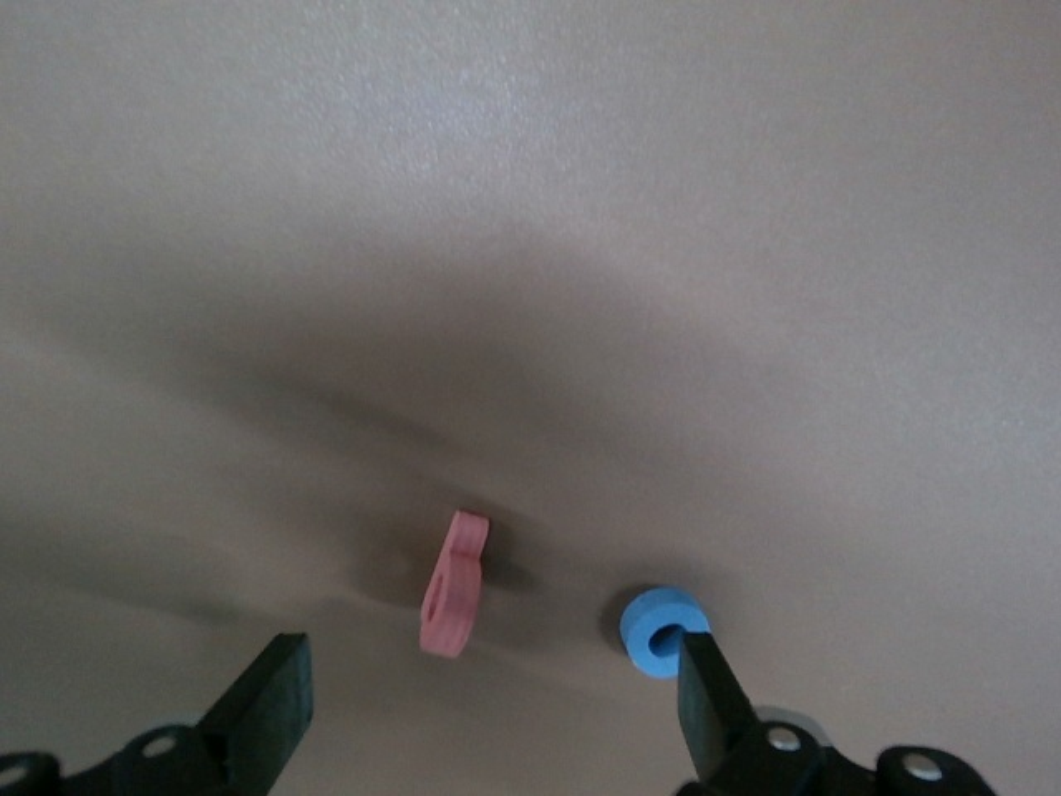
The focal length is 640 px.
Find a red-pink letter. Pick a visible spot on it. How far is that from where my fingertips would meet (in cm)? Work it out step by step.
Where the fingertips would meet: pixel (495, 648), depth ≈ 16.4 cm
Red-pink letter: pixel (456, 579), depth ≈ 14.5 cm
Ahead = object depth − fingertip depth = 14.5 − 16.4 = -1.9 cm
Right of the fingertips ≈ -0.8 cm
Down from the fingertips ≈ -2.3 cm
Straight-line distance = √(ahead² + right² + down²) = √((-1.9)² + (-0.8)² + (-2.3)²) = 3.1 cm
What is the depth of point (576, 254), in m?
0.151
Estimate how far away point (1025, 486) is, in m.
0.186
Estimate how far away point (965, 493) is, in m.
0.185
